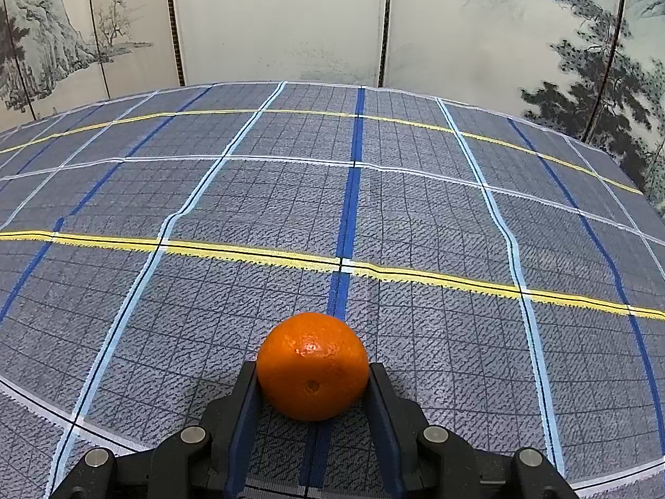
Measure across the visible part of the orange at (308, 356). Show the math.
Real size ≈ 3.7 cm
Endpoints: (292, 316), (332, 417)
Apparent size = √((332 − 292)² + (417 − 316)²) = 109 px
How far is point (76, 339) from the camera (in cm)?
13.5
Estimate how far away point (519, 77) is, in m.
0.477
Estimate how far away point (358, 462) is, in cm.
10.4
